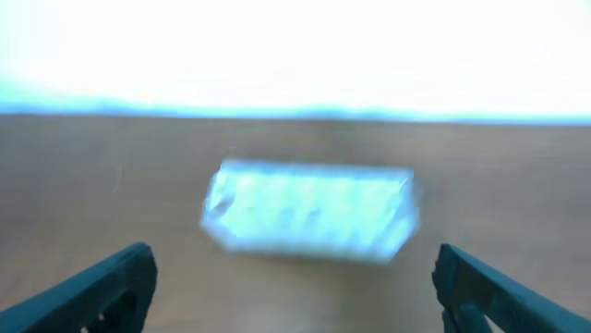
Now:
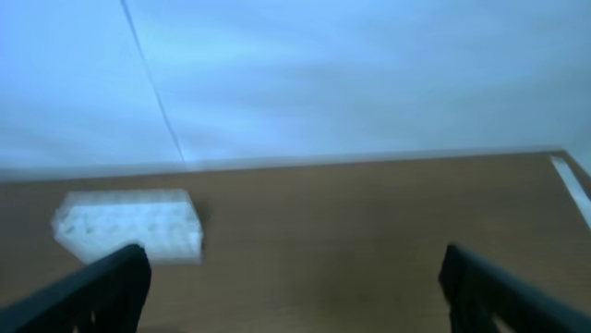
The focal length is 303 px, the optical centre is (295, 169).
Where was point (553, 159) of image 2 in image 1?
out of view
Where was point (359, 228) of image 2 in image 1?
out of view
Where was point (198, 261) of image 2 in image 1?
[398, 263]
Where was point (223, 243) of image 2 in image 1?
[430, 239]
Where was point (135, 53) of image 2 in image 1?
out of view
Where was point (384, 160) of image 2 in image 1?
out of view
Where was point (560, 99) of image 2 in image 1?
out of view
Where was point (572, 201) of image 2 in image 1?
out of view
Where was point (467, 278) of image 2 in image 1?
on the gripper
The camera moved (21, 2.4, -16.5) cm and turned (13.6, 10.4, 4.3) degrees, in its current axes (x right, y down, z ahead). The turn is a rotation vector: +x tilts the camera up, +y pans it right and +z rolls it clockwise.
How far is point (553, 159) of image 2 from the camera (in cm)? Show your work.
Match in image 1: out of view, so can't triangulate
Depth: about 60.8 cm
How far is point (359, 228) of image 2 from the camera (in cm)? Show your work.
Match in image 1: out of view, so can't triangulate
Depth: about 50.1 cm
